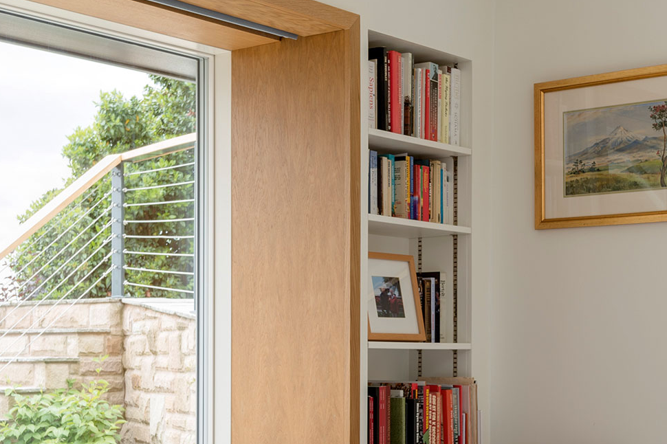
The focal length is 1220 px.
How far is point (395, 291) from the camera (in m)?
3.844
